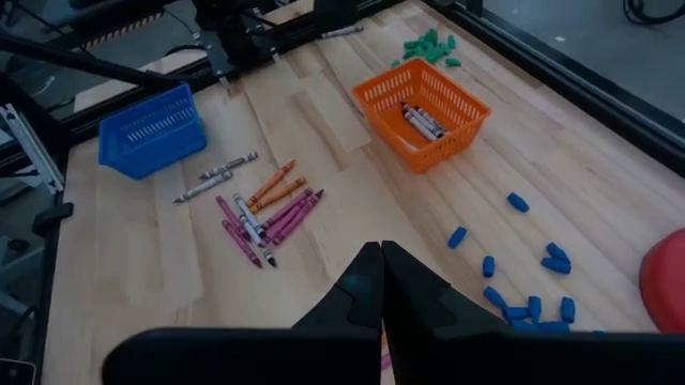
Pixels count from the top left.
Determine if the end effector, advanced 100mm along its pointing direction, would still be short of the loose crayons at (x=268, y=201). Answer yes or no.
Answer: yes
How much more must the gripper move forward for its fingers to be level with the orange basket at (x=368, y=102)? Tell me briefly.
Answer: 414mm along the approach axis.
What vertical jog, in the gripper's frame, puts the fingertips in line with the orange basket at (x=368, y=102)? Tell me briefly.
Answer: 4mm up in the wrist view.
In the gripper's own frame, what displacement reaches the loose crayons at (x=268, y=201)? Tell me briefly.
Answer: Move the gripper 112mm to the left, 115mm down and 330mm forward.
